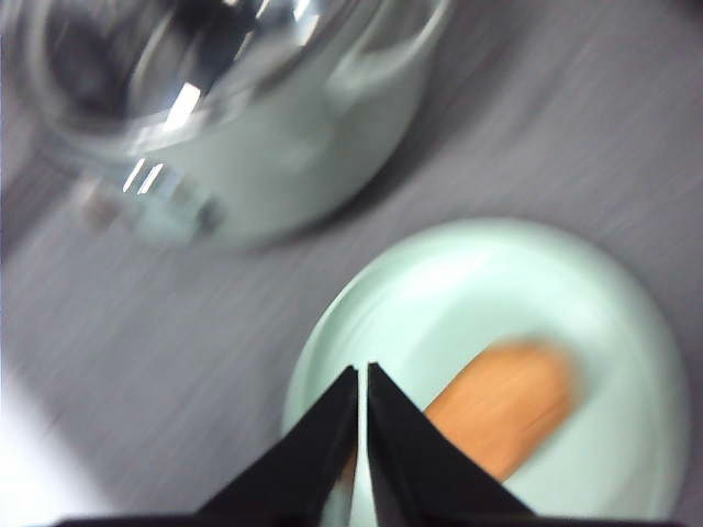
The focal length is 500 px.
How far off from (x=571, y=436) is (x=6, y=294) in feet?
1.422

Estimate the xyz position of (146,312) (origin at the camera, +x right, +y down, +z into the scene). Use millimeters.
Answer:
(-159, 37, 370)

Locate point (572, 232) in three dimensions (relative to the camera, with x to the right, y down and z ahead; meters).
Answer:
(0.135, -0.019, 0.318)

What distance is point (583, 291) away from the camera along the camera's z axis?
0.277 metres

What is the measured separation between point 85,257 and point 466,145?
31.2cm

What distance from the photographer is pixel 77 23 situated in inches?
13.74

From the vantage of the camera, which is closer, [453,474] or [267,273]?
[453,474]

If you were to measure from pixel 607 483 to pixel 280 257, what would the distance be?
24.3cm

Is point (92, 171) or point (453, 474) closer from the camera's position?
point (453, 474)

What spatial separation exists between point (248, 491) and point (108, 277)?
367 mm

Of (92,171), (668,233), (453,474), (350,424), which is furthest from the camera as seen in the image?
(668,233)

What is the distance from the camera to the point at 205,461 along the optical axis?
0.319 metres

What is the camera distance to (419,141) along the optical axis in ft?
1.211

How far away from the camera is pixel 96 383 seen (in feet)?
1.176

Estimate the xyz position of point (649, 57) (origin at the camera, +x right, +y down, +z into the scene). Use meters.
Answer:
(0.201, -0.143, 0.347)

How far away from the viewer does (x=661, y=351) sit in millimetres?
282

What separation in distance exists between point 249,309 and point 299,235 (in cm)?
6.4

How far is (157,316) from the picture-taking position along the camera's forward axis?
36.7cm

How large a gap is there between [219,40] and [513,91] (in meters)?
0.229

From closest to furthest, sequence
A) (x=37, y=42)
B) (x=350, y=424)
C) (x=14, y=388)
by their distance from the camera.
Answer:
(x=350, y=424), (x=37, y=42), (x=14, y=388)

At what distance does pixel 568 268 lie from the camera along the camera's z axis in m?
0.310

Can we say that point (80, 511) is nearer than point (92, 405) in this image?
Yes

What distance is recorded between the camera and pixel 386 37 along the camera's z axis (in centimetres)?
26.8
